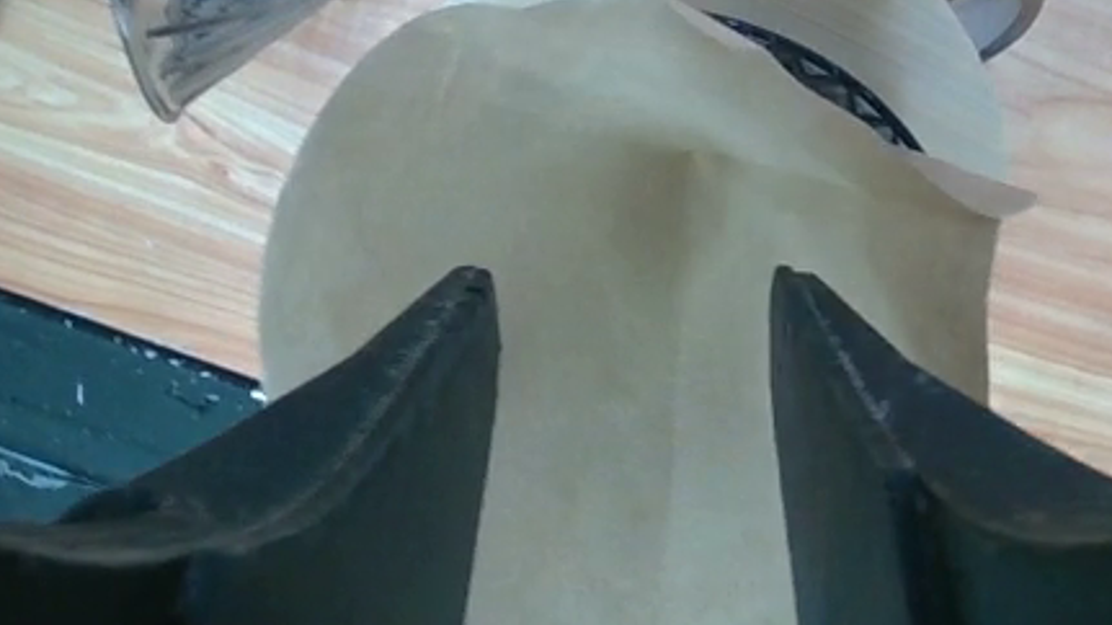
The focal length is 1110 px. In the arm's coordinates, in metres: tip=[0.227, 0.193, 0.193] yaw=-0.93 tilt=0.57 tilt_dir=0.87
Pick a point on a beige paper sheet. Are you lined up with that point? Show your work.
Beige paper sheet: at (579, 151)
Spot straight below the gripper: (626, 205)
Gap right in the picture ~ -0.006 m
Gap up in the picture ~ 0.011 m
Picture right, in the arm's axes = (cos(yaw), sin(yaw)) = (cos(-0.93), sin(-0.93)) = (0.598, -0.802)
Picture up, in the arm's axes = (-sin(yaw), cos(yaw)) = (0.802, 0.598)
Move = gap right * picture right + gap up * picture up = -0.006 * (0.598, -0.802) + 0.011 * (0.802, 0.598) = (0.005, 0.011) m
Target = tip + move = (0.227, 0.193) + (0.005, 0.011) = (0.232, 0.204) m
Length of the move = sqrt(0.005**2 + 0.011**2) = 0.012 m
Lined up (within 0.02 m)? 0.012 < 0.02, so yes
